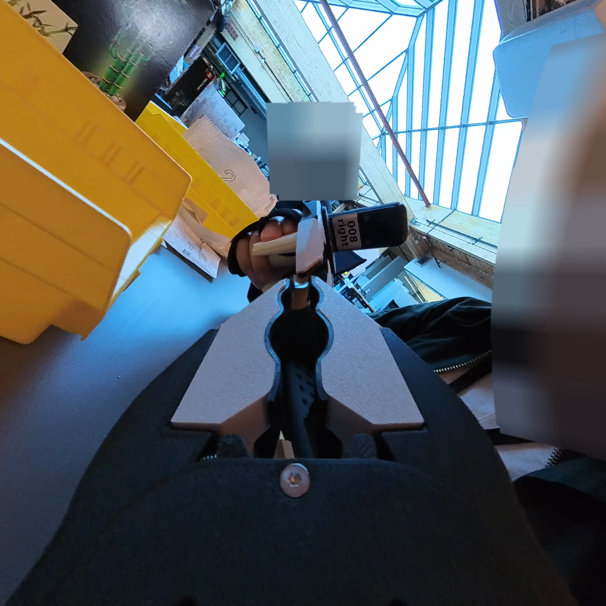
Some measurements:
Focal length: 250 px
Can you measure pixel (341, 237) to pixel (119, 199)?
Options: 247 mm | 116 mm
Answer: 247 mm
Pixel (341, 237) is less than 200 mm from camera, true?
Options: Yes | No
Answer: No
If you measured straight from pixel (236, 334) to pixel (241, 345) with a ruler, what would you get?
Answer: 7 mm
